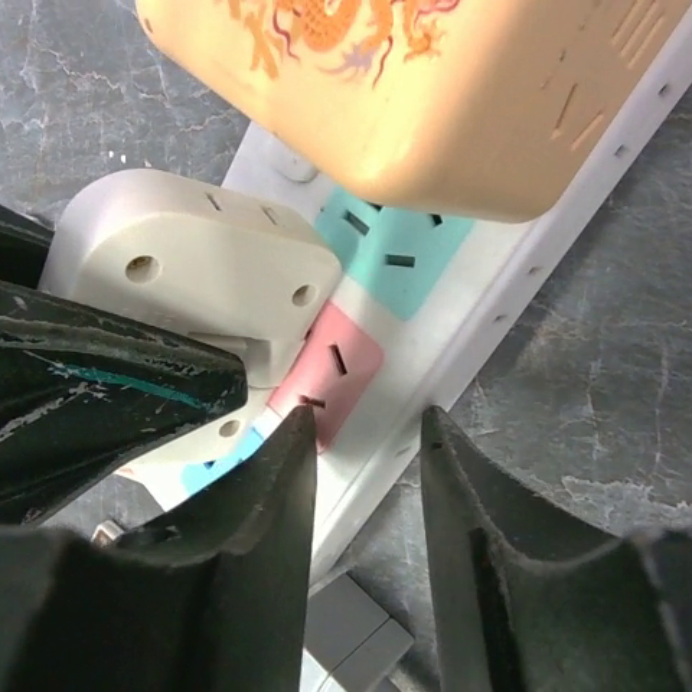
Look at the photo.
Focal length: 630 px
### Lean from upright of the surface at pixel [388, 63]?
87°

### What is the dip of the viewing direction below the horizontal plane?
55°

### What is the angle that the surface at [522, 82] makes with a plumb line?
6°

